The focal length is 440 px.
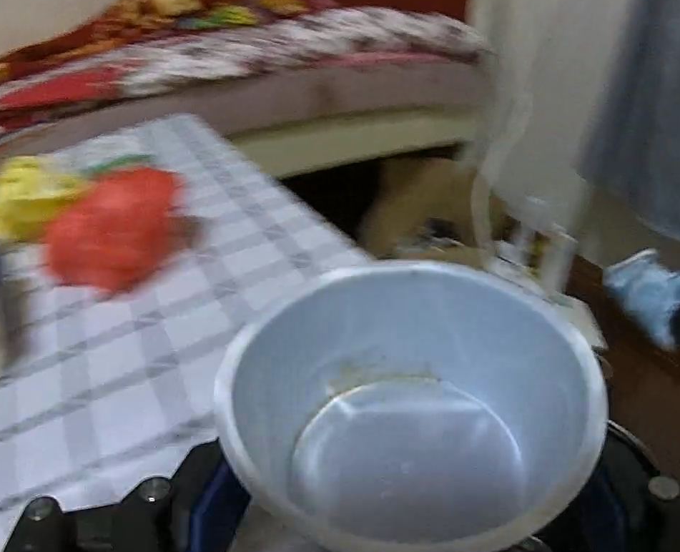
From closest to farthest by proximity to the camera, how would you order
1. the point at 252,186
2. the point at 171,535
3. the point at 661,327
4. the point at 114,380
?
the point at 171,535 < the point at 661,327 < the point at 114,380 < the point at 252,186

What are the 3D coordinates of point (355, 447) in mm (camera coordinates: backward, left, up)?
(-114, -3, -47)

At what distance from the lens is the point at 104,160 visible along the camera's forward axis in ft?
1.007

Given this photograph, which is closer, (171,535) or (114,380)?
(171,535)

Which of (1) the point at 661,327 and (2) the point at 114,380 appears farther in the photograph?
(2) the point at 114,380

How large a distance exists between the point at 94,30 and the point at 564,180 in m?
1.607

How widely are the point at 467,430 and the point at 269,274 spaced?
0.149 metres

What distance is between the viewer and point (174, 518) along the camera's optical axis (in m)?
0.076

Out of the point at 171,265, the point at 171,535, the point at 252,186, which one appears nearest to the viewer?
the point at 171,535

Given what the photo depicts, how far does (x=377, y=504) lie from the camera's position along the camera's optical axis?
10.2cm

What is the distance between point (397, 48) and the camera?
2.623 feet

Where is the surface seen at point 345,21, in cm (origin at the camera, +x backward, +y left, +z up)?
(-76.5, 0.7, 50.4)

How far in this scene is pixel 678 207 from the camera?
510mm

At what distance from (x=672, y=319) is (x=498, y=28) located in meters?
0.989

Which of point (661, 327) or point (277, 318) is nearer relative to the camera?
point (277, 318)

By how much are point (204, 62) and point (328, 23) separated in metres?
0.272

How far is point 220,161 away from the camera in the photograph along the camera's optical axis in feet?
1.270

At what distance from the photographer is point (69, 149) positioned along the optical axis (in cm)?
49.4

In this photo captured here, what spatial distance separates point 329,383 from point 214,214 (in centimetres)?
21.0

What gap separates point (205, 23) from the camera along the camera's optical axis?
1205 mm

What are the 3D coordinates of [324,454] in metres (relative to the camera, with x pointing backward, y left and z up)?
(-0.114, 0.005, -0.049)

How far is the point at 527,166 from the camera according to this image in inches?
37.89

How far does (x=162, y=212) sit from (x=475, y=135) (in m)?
0.963
